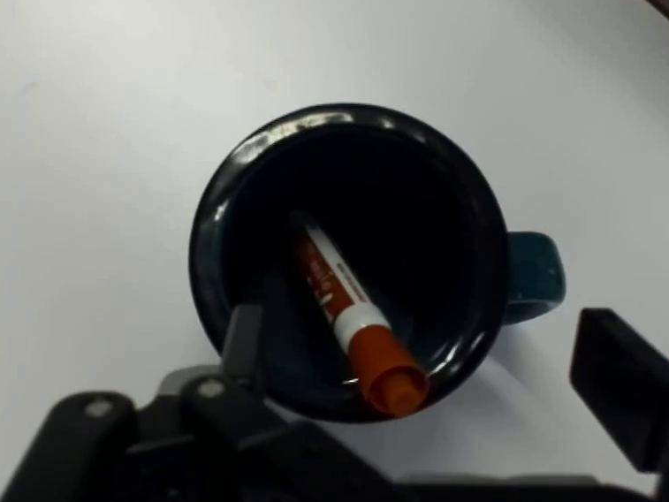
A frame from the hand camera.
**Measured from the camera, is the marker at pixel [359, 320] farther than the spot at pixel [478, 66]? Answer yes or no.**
No.

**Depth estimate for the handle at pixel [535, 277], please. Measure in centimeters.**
22.9 cm.

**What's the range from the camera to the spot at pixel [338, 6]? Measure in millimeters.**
335 mm.

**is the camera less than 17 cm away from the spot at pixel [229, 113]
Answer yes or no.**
No.

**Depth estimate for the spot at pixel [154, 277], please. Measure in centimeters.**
28.7 cm.

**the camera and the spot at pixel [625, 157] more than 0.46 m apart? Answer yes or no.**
No.

